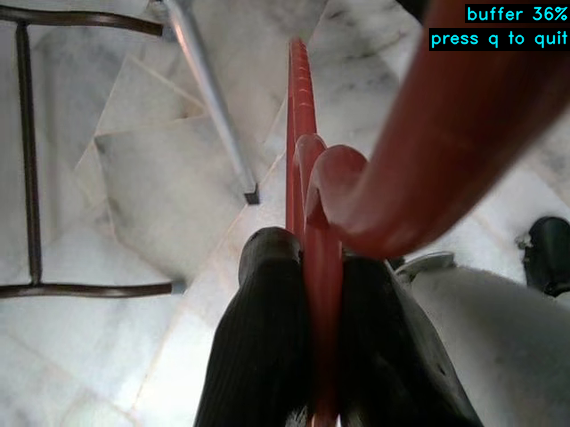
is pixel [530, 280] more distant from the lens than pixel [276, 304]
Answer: Yes
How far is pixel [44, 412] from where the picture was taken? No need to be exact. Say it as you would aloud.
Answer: Seventy-four centimetres
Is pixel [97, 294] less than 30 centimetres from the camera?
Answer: No
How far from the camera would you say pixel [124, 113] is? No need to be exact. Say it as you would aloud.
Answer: Sixty-nine centimetres
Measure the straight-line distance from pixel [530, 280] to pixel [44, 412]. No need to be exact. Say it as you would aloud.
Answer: Ninety-six centimetres
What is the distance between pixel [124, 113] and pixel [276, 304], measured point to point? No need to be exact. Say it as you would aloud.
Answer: Seventy-three centimetres
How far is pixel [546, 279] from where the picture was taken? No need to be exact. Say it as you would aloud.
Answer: Fifty-nine centimetres
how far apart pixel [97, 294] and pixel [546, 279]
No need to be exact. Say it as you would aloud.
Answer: Seventy-four centimetres
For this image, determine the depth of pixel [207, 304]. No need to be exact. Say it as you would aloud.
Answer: Sixty-eight centimetres
